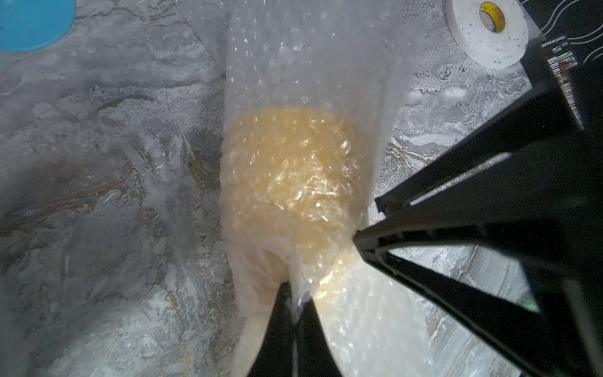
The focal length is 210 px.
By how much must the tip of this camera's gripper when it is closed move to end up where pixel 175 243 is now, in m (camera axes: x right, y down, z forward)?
(-0.093, -0.005, 0.066)

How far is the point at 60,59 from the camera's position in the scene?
162 millimetres

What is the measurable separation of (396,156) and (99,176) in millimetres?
255

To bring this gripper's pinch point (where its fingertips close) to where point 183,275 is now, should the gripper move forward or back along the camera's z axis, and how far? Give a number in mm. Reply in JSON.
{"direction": "forward", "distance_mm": 64}

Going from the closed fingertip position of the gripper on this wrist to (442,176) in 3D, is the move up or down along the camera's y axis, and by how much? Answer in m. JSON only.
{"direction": "up", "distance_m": 0.052}

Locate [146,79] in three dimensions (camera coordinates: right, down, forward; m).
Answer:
(-0.124, -0.077, 0.173)

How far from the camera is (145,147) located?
166 mm

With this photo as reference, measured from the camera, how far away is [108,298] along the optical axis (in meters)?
0.147

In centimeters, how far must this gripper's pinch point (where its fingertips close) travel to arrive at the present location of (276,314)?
2.3

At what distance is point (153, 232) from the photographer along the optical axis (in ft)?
0.520

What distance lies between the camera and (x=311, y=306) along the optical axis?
79 mm

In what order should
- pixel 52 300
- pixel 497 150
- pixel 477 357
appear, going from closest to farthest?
pixel 497 150
pixel 52 300
pixel 477 357

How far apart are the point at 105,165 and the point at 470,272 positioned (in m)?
0.341

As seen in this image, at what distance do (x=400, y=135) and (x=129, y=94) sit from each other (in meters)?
0.249

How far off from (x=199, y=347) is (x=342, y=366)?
110mm

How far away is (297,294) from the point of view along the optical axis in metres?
0.084

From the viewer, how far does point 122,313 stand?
0.147m

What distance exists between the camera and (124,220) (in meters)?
0.156

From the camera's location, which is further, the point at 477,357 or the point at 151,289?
the point at 477,357

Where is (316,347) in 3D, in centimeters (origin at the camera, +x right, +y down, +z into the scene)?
(0.6, 4.6, 6.1)

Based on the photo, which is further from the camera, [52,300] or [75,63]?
[75,63]

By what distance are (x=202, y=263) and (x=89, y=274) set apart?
0.240 ft

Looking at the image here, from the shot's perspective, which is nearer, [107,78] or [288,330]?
[288,330]

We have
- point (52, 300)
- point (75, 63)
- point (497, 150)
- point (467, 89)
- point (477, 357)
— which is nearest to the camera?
point (497, 150)

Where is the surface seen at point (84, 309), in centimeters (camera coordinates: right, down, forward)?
(-14.5, 8.3, 14.3)

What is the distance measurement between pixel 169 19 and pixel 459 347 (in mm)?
387

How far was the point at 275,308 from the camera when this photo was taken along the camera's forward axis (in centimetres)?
7.9
